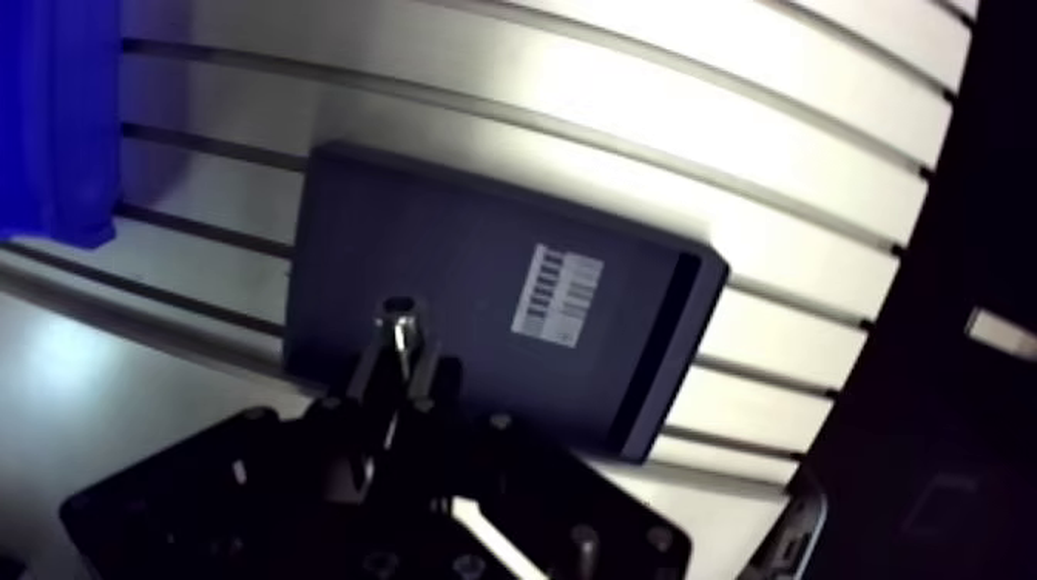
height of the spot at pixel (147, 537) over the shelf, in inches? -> Its height is 8.9 inches.
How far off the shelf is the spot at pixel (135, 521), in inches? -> Its height is 8.9 inches.
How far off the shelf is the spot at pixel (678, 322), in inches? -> It's 1.1 inches up.
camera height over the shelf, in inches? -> The camera is at 11.6 inches.
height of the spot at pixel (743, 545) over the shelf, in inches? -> Its height is 0.7 inches.
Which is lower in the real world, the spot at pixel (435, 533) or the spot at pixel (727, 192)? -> The spot at pixel (727, 192) is lower.
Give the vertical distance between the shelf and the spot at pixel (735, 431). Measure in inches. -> It's 0.0 inches up.
